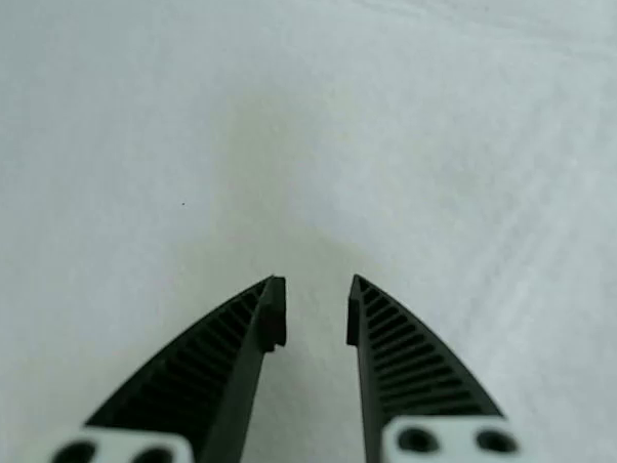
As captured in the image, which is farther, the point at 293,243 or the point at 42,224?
the point at 42,224

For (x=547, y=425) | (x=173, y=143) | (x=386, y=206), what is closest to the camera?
(x=547, y=425)

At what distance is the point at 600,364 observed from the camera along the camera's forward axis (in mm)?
137

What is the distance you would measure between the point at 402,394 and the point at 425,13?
6.69 inches

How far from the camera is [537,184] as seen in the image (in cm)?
16.0

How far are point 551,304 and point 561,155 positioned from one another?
0.174 feet

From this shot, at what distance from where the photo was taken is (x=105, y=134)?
233 millimetres

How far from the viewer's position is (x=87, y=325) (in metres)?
0.197

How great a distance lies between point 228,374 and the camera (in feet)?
0.312

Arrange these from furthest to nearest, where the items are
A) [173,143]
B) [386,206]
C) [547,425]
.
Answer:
[173,143], [386,206], [547,425]

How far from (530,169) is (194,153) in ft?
0.459

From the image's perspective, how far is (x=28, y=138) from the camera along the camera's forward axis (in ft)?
0.820

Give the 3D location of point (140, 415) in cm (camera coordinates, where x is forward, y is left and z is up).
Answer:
(8.4, 3.0, -3.3)

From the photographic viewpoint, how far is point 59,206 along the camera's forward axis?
226 millimetres

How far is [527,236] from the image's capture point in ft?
0.509

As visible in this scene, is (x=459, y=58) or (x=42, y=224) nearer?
(x=459, y=58)

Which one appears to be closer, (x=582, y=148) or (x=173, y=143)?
(x=582, y=148)

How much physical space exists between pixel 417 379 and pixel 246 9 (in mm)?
207

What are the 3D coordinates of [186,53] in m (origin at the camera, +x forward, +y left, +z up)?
(0.235, 0.062, 0.091)

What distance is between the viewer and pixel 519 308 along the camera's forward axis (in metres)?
0.149

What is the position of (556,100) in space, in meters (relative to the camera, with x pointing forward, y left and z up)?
(0.168, -0.090, 0.047)

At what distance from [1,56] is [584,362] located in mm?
341

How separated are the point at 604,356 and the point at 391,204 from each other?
0.269ft
